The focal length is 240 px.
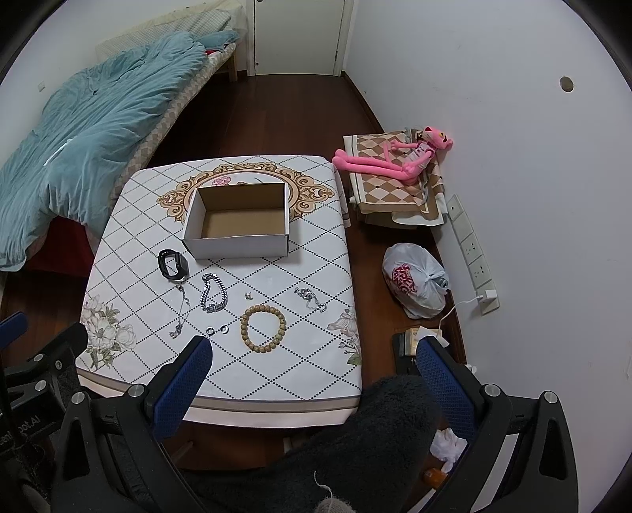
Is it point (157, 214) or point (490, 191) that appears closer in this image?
point (157, 214)

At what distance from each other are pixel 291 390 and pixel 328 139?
1.399m

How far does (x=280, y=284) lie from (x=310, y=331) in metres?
0.096

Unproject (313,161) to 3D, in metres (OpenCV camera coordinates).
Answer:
(0.000, -0.268, 0.567)

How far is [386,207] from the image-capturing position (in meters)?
0.822

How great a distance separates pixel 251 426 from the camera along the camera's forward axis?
0.307 m

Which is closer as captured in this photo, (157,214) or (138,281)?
(138,281)

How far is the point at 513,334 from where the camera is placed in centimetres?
51.4

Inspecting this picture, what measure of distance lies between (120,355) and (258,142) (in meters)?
1.308

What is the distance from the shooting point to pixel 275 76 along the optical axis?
1.818 m

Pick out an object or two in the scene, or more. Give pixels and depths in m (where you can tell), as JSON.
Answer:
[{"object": "black band", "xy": [172, 265]}, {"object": "patterned table", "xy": [316, 355], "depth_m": 0.368}, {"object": "wooden bead bracelet", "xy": [264, 330]}, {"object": "tied plastic bag", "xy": [415, 280], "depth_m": 0.737}, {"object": "blue duvet", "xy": [79, 130]}, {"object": "small stud", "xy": [249, 295], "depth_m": 0.401}]

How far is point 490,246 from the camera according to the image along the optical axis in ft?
2.031

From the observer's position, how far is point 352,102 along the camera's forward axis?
1.629 meters

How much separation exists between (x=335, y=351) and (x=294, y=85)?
2217 millimetres

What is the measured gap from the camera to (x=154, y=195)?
19.13 inches

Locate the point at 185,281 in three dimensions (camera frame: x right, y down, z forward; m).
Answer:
(-0.234, 0.023, 0.401)

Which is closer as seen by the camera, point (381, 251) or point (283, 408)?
point (283, 408)

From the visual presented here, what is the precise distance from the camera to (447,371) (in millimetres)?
79
